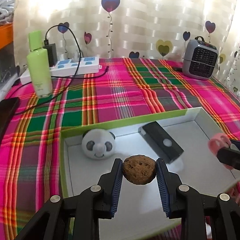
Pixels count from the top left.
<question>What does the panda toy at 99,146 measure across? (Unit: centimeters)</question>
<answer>4.8 centimeters.</answer>
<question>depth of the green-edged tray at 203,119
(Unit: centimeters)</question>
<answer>23.4 centimeters.</answer>
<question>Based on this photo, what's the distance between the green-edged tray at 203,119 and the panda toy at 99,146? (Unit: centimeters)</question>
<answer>18.9 centimeters.</answer>
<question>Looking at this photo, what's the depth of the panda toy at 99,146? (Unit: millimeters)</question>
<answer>165 millimeters.</answer>
